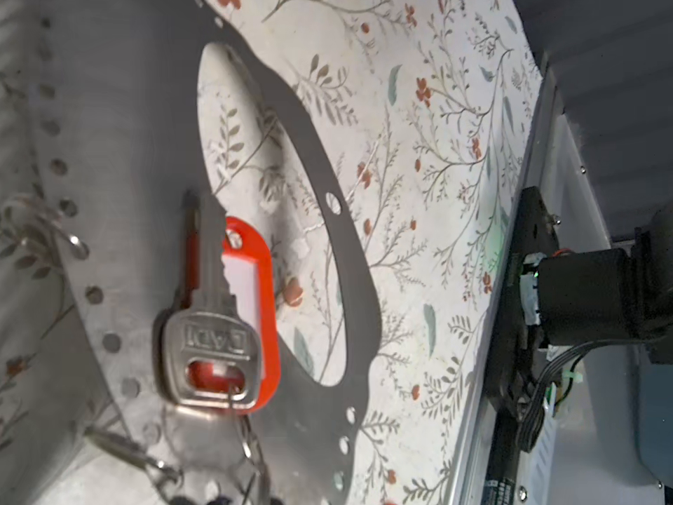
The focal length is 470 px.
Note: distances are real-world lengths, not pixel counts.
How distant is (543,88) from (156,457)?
1.859ft

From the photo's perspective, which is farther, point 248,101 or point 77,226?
point 248,101

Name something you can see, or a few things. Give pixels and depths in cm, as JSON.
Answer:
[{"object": "red-orange tag", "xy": [253, 287], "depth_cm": 12.2}]

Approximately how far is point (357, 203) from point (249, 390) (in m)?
0.14

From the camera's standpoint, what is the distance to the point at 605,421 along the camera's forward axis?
55.1 cm

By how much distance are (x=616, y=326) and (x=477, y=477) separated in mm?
125

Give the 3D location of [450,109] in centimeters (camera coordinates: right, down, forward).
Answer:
(7.3, -9.1, 34.6)

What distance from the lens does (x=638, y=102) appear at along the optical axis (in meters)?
0.60

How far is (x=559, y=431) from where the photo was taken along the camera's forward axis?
1.409ft

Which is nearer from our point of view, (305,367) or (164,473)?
(164,473)

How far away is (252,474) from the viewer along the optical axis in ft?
0.34

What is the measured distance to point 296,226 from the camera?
0.20 meters

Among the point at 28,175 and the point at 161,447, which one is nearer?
the point at 161,447

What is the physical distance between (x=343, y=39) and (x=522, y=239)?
0.23 metres

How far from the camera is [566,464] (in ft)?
1.41

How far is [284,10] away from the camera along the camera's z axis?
0.691 ft

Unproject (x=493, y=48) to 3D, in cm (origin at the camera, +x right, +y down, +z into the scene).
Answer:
(12.7, -16.1, 43.7)

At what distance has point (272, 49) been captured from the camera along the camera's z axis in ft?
0.66
